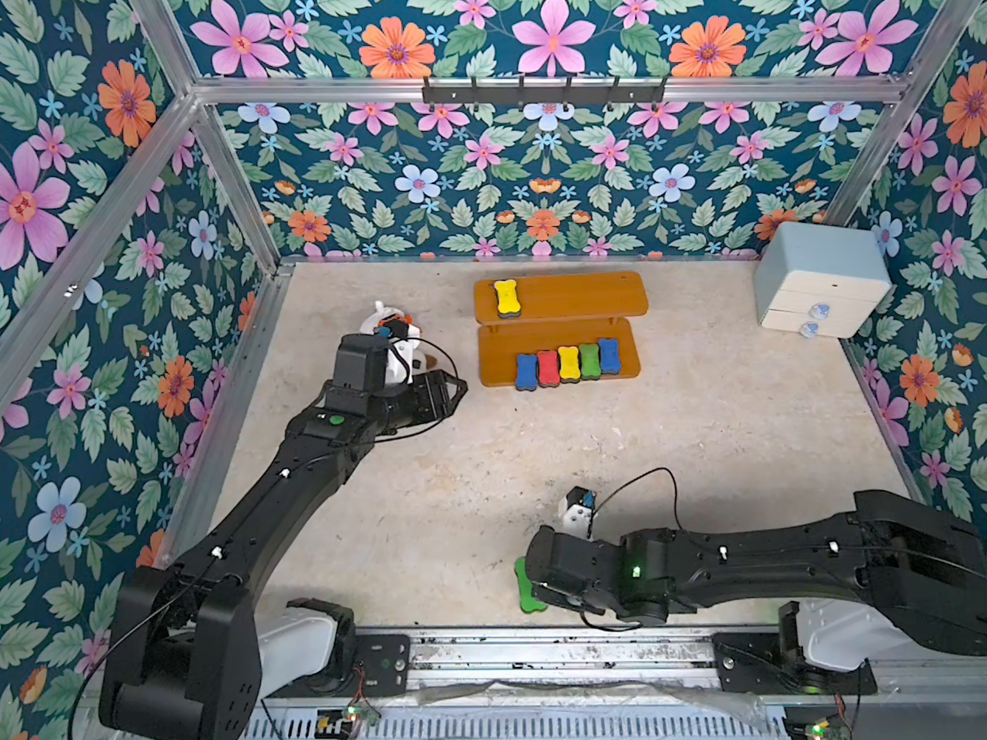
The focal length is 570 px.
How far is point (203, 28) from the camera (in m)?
0.888
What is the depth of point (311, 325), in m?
1.129
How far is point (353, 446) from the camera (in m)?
0.613
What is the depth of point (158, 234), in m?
0.909
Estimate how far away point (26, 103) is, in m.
0.666
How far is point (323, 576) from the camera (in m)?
0.832
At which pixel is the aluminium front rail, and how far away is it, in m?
(463, 680), 0.747 m
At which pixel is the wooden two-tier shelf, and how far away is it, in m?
(580, 329), 1.091 m
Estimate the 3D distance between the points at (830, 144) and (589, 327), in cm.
55.8
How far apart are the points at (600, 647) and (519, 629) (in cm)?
11.3
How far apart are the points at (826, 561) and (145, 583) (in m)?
0.528
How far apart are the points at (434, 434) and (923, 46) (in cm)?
101.0
